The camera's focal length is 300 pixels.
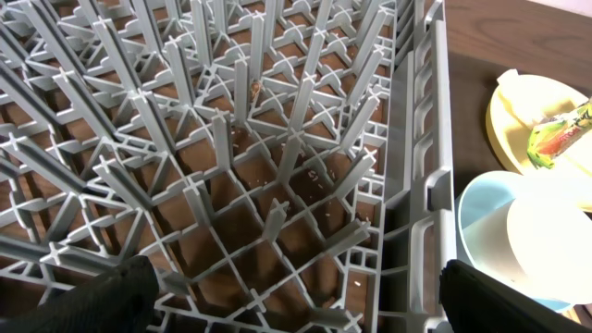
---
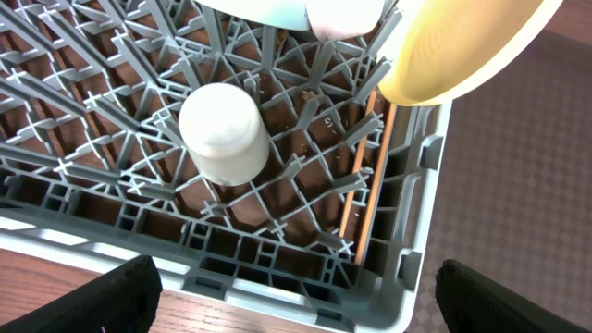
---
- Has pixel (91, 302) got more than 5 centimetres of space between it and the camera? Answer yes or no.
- yes
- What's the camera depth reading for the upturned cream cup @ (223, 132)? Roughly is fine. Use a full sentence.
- Relative to the camera, the upturned cream cup @ (223, 132) sits at a depth of 21 centimetres.
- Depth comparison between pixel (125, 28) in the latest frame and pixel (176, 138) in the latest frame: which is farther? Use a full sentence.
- Of pixel (125, 28) in the latest frame and pixel (176, 138) in the latest frame, the one farther from the camera is pixel (125, 28) in the latest frame.
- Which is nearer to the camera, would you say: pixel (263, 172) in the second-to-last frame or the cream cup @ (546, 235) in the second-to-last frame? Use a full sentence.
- Measured from the camera, the closer of pixel (263, 172) in the second-to-last frame and the cream cup @ (546, 235) in the second-to-last frame is the cream cup @ (546, 235) in the second-to-last frame.
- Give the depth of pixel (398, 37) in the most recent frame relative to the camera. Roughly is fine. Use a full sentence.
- Pixel (398, 37) in the most recent frame is at a depth of 33 centimetres.
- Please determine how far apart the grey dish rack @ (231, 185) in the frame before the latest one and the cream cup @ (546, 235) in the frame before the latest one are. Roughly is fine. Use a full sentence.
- As the crow flies, the grey dish rack @ (231, 185) in the frame before the latest one to the cream cup @ (546, 235) in the frame before the latest one is 24 centimetres.
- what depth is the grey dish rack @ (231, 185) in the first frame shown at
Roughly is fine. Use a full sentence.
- The picture puts the grey dish rack @ (231, 185) in the first frame shown at a depth of 27 centimetres.
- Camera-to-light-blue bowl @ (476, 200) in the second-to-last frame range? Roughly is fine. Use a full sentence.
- Seen from the camera, the light-blue bowl @ (476, 200) in the second-to-last frame lies at a depth of 28 centimetres.
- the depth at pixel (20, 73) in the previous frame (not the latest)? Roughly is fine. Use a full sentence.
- Pixel (20, 73) in the previous frame (not the latest) sits 28 centimetres from the camera.
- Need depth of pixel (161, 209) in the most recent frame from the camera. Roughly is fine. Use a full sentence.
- The distance between the lens and pixel (161, 209) in the most recent frame is 29 centimetres.
